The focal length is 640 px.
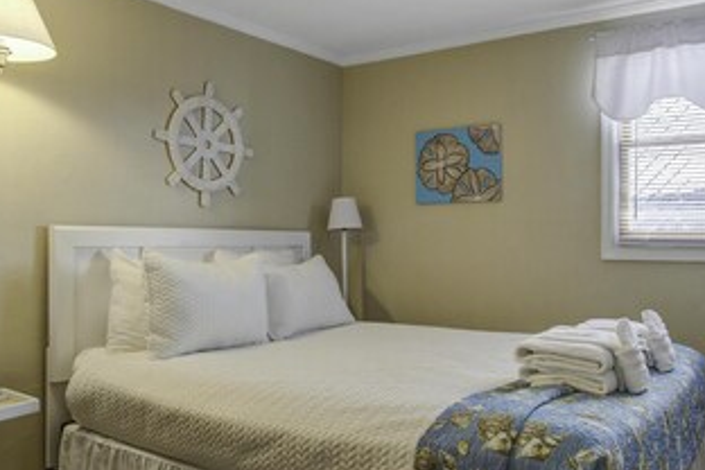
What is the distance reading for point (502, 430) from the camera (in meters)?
1.67

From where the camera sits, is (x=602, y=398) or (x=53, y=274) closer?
(x=602, y=398)

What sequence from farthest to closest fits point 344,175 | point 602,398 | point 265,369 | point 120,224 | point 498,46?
1. point 344,175
2. point 498,46
3. point 120,224
4. point 265,369
5. point 602,398

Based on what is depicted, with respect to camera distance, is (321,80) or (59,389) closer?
(59,389)

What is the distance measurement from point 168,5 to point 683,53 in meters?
2.62

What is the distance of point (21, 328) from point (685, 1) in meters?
3.47

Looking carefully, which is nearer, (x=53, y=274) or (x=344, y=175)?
(x=53, y=274)

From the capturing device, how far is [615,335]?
2.10 metres

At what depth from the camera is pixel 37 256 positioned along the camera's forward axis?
2.80m

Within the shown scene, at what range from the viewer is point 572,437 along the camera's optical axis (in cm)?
158

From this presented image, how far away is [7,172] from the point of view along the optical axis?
106 inches

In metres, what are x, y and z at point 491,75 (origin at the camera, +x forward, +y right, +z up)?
(3.79, 0.84, 0.96)

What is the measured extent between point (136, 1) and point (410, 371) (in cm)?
224

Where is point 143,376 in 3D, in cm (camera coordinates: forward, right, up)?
(250, -80, -54)

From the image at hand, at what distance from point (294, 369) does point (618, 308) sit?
6.14 feet

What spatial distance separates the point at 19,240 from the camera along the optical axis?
2732 mm

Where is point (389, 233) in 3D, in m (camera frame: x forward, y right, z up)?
(4.24, 0.25, 0.01)

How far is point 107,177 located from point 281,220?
1187 mm

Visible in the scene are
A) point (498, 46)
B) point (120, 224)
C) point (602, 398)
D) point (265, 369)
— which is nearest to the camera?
point (602, 398)

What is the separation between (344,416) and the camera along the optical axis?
1.97 m

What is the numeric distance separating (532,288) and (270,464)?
2091 millimetres

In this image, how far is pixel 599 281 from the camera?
3.40 meters

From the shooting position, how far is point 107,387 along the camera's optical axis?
8.41 feet
